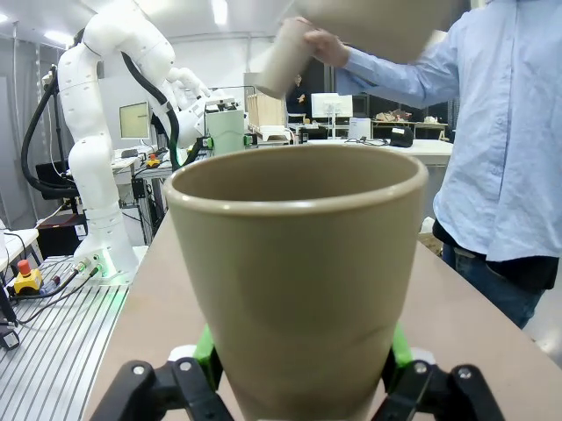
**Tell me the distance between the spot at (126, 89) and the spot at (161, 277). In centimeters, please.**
323.1 cm

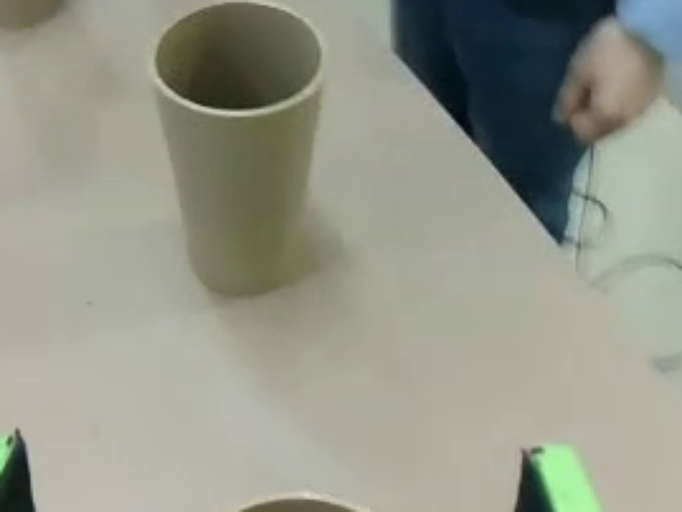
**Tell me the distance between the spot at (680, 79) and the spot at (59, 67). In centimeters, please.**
180.4 cm

